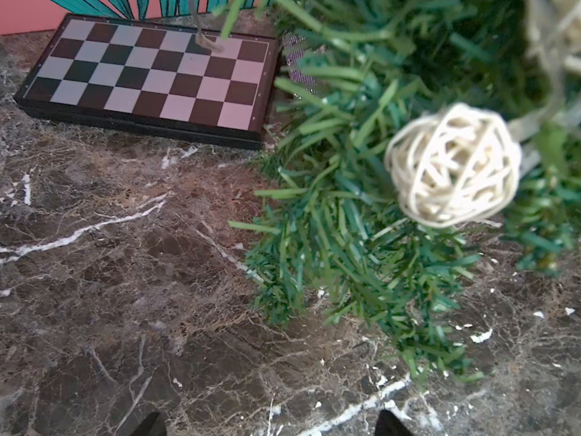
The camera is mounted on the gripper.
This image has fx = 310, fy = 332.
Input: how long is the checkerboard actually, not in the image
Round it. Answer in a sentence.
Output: The real-world length of the checkerboard comes to approximately 28 cm.
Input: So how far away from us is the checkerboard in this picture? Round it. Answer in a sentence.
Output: The scene depth at the checkerboard is 35 cm.
